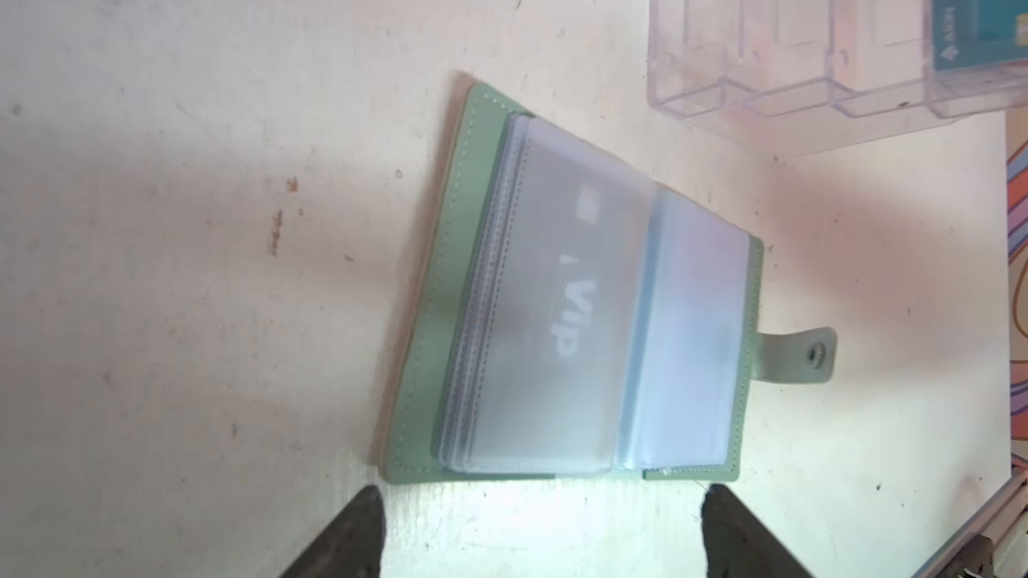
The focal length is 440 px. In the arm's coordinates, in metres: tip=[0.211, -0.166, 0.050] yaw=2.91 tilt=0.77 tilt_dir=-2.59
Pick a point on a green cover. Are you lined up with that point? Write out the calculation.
Green cover: pixel (773, 356)
Going straight down, the gripper lands at: (458, 456)
Gap right in the image ≈ 0.166 m
Gap up in the image ≈ 0.015 m
Image right, in the arm's axes = (cos(yaw), sin(yaw)) = (cos(2.91), sin(2.91)) = (-0.973, 0.230)
Image up, in the arm's axes = (-sin(yaw), cos(yaw)) = (-0.230, -0.973)
Move = gap right × image right + gap up × image up = 0.166 × (-0.973, 0.230) + 0.015 × (-0.230, -0.973) = (-0.165, 0.024) m
Goal = tip + move = (0.211, -0.166) + (-0.165, 0.024) = (0.046, -0.142) m
Distance to move = √((-0.165)² + 0.024²) = 0.167 m
Lined up (within 0.02 m)? 0.167 ≥ 0.02, so no
